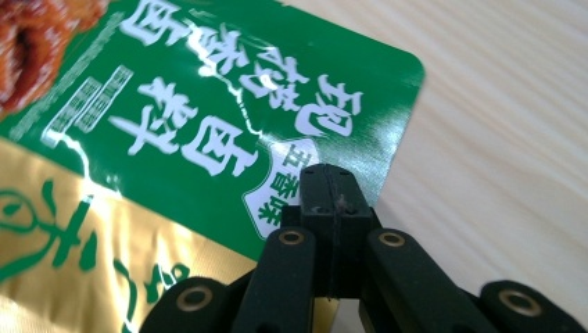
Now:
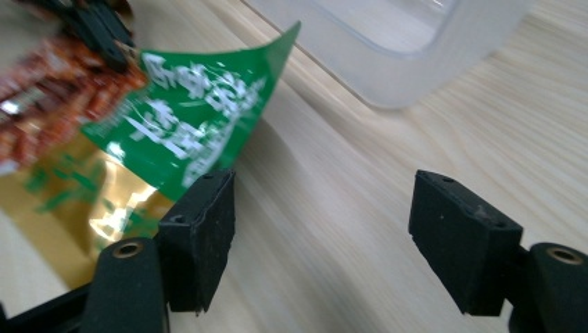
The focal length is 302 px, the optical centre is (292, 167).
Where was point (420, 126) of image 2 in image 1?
out of view
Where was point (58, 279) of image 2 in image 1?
out of view
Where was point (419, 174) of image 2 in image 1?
on the gripper
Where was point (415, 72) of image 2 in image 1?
out of view
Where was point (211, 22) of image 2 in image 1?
out of view
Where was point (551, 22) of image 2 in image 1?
out of view
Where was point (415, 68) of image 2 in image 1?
out of view
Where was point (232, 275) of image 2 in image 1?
out of view
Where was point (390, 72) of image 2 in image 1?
out of view
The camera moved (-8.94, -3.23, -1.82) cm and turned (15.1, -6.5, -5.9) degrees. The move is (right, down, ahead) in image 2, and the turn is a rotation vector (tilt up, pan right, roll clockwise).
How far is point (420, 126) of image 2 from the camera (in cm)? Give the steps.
Match in image 1: out of view, so can't triangulate
Depth: about 18.9 cm
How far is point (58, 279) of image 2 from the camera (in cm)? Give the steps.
Match in image 1: out of view, so can't triangulate
Depth: about 14.8 cm
